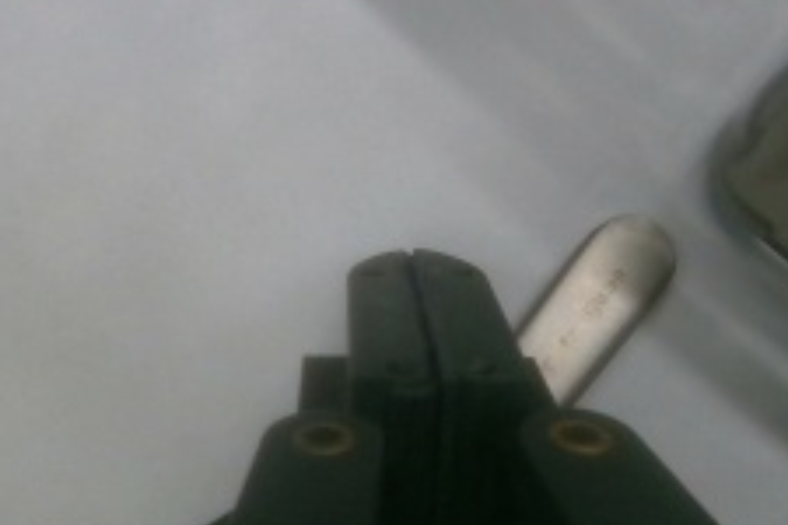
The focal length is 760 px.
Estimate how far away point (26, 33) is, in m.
0.131
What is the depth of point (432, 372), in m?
0.077
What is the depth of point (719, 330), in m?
0.110
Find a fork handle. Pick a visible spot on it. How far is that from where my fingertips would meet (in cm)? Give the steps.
Where the fingertips would meet: at (402, 307), depth ≈ 11.2 cm
Fork handle: at (597, 302), depth ≈ 11.2 cm
Forward = object depth − fingertip depth = 11.2 − 11.2 = 0.0 cm
Right of the fingertips ≈ 2.9 cm
Down from the fingertips ≈ -0.1 cm
Distance = √(forward² + right² + down²) = √(0.0² + 2.9² + (-0.1)²) = 2.9 cm
